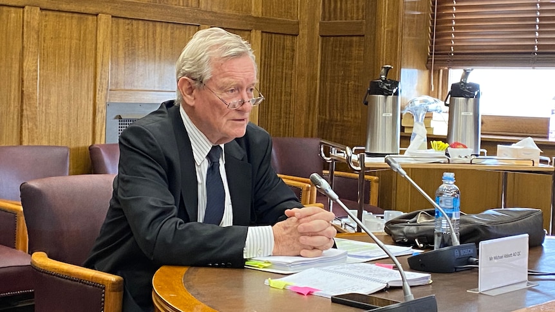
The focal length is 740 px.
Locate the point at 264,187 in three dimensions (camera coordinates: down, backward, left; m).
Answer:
(0.10, -2.31, 0.04)

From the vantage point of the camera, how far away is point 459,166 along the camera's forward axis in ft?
10.6

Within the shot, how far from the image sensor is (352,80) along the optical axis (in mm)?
5004

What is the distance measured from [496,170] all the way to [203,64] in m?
1.62

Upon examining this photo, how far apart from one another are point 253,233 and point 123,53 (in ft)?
8.93

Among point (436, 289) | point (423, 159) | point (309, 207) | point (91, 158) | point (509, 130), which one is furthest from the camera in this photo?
point (509, 130)

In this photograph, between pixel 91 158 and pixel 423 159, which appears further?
pixel 91 158

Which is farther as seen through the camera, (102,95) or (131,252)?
(102,95)

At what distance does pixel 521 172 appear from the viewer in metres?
3.33

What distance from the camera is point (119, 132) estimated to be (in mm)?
4320

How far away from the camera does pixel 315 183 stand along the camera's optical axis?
5.56 feet

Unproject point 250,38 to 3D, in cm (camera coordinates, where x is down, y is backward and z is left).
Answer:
(-77, -488, 18)

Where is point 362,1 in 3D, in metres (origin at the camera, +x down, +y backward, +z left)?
(-1.03, -4.92, -0.56)

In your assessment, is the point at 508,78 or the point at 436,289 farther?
the point at 508,78

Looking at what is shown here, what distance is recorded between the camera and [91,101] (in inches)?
165

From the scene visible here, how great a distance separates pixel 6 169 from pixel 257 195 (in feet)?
5.79

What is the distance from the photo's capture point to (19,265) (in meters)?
3.02

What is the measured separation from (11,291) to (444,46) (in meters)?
3.12

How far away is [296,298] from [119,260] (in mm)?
643

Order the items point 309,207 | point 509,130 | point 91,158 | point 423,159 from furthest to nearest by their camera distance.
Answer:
point 509,130 > point 91,158 > point 423,159 > point 309,207

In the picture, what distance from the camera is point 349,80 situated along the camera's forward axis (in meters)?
5.03

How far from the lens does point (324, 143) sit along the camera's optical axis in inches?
152

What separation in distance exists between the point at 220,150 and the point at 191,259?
18.3 inches
